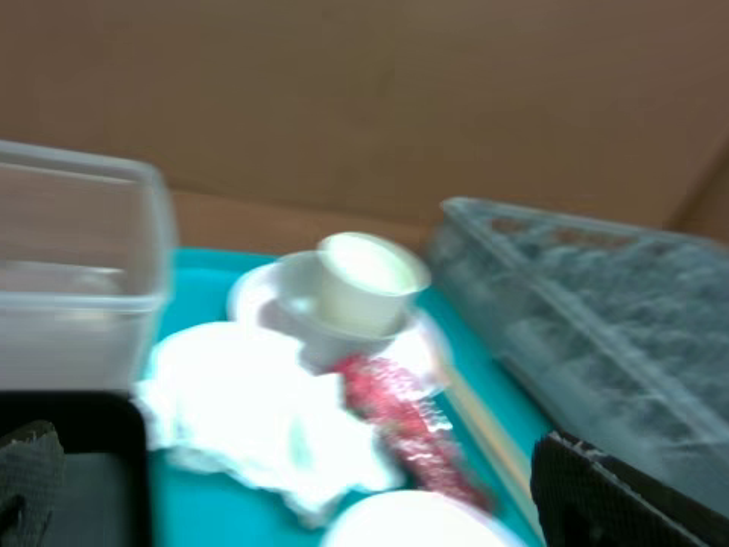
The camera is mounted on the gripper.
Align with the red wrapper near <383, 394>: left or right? right
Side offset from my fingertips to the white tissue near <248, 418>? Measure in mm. left: 29 mm
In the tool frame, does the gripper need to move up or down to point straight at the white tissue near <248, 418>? down
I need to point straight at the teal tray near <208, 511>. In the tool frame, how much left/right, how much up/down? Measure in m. left: 0.048 m, down: 0.159 m
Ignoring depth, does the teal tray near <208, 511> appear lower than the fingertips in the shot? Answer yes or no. yes
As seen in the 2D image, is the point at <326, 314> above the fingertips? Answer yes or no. yes
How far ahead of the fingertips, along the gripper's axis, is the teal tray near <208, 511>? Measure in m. approx. 0.111 m
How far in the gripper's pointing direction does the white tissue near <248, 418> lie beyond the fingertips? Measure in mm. approx. 147 mm
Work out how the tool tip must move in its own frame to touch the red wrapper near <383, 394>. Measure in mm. right: 56 mm, down: 141 mm, forward: 186 mm
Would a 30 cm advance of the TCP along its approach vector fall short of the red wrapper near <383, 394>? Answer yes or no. no
